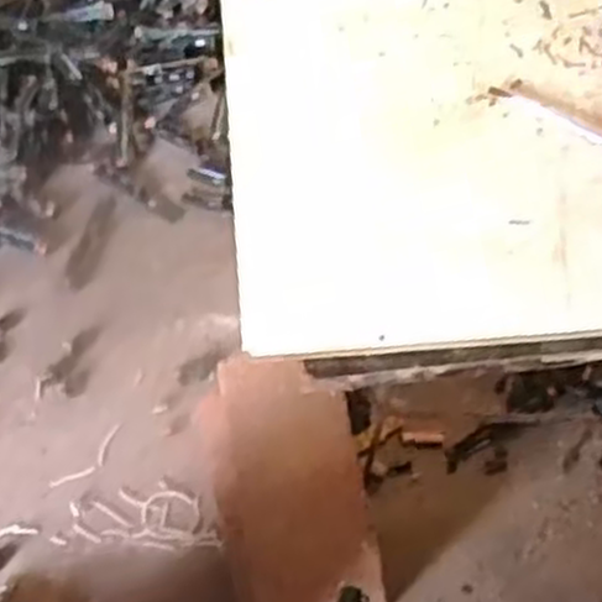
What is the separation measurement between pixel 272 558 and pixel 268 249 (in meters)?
0.362

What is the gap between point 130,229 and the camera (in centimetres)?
92.6

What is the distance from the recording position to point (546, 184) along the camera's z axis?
0.451m

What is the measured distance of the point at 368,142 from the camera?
46.2 cm

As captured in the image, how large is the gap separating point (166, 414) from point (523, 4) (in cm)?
49.2

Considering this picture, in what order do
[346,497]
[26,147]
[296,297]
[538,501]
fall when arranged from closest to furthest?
[296,297], [346,497], [538,501], [26,147]

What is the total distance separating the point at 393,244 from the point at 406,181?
0.035 metres

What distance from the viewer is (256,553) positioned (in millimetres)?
724

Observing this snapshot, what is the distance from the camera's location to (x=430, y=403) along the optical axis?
86.8 centimetres

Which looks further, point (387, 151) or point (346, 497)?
point (346, 497)

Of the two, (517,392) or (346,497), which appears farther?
(517,392)

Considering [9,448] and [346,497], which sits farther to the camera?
[9,448]

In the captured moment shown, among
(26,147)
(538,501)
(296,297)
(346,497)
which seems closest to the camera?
(296,297)

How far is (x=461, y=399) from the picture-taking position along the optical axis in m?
0.866

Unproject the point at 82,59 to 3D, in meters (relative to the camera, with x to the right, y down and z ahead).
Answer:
(-0.220, -0.241, 0.983)

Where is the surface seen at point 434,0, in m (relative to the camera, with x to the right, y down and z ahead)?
(0.068, -0.152, 0.498)

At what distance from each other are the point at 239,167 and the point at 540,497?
500 mm

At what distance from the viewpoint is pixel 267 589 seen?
28.37 inches

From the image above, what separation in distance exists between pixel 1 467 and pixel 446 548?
0.389 meters

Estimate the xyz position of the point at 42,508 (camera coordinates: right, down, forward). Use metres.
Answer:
(-0.221, 0.178, 0.829)

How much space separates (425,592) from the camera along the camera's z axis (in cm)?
80.2

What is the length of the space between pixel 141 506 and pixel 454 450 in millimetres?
275

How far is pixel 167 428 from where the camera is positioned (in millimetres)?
846
